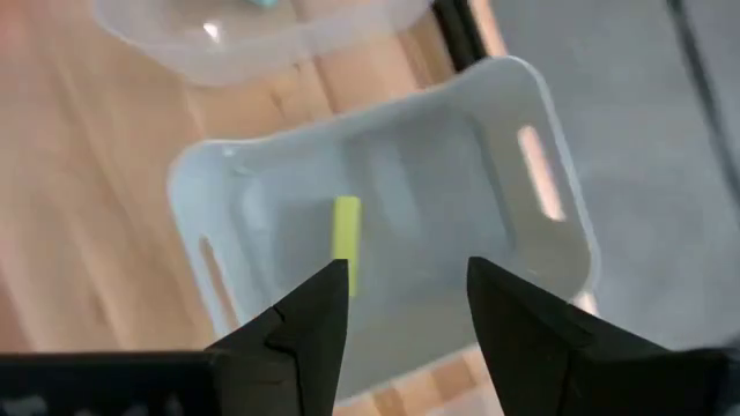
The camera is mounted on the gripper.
Please report the distance between the fingertips and the lime green block seen at <346, 240>. Use centimetres. A rough figure will do. Number only.
13
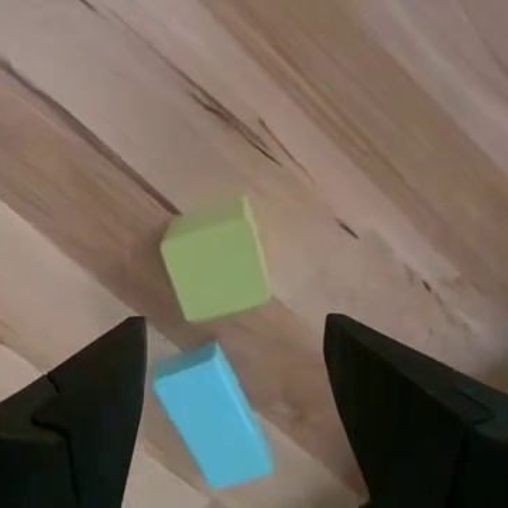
Please report the distance between the fingertips and the light blue block seen at <212, 415>. Use centimetres. A rough figure will do. Number only.
9
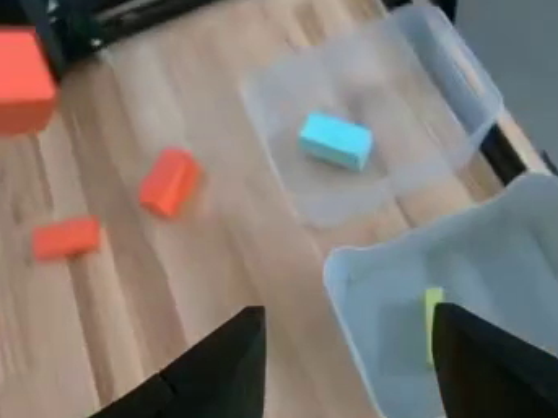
Please report the distance between the fingertips and the light blue block seen at <335, 140>. Use centimetres. A rough figure will do. Number only.
39
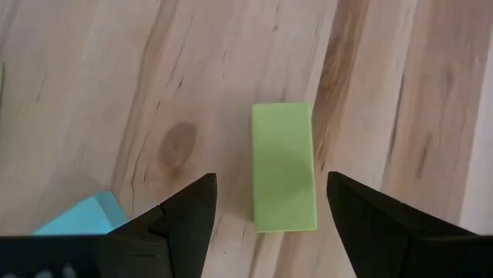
Please report the distance between the fingertips and the light blue block seen at <81, 220>. Use centimetres. A rough figure will do. Number only.
9
